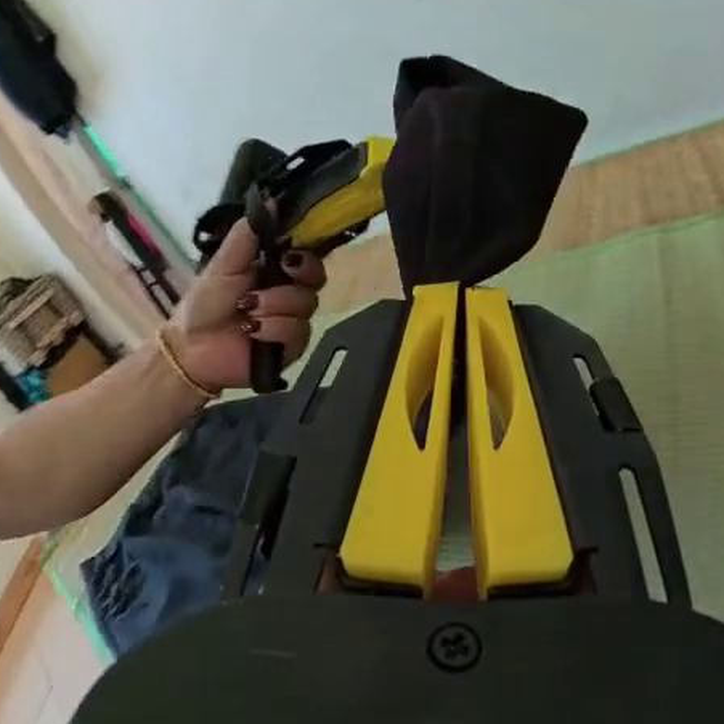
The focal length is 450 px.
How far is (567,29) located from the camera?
589 mm

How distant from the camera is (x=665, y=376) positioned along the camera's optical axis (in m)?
0.380

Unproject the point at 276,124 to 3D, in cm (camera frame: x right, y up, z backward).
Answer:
(-23.5, 58.4, -102.7)

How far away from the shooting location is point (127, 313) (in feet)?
8.046

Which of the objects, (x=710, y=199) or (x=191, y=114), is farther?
(x=191, y=114)

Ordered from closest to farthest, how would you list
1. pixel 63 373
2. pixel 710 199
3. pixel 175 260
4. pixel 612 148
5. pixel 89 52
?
1. pixel 710 199
2. pixel 612 148
3. pixel 89 52
4. pixel 175 260
5. pixel 63 373

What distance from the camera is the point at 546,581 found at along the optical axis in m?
0.060

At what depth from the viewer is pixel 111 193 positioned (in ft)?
4.882

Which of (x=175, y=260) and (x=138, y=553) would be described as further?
(x=175, y=260)

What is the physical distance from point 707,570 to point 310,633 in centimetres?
34.6

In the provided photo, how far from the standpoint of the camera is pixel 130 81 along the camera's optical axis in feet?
3.622

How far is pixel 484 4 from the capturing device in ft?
2.027

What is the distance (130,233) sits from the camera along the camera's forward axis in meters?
1.538

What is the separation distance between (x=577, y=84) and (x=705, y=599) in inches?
32.68

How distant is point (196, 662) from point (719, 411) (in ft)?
1.409

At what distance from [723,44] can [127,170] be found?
5.779 feet

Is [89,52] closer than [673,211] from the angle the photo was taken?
No

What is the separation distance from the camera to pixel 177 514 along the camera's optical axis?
748 mm

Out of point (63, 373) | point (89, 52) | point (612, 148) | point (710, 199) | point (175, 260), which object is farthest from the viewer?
point (63, 373)

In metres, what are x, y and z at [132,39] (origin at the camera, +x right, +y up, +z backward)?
(-0.697, 0.857, -0.983)

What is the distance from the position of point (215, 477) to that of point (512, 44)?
0.956m

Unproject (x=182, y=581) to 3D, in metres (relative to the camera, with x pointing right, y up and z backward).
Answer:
(-0.277, -0.328, -0.619)

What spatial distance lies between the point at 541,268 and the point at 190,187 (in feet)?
3.874
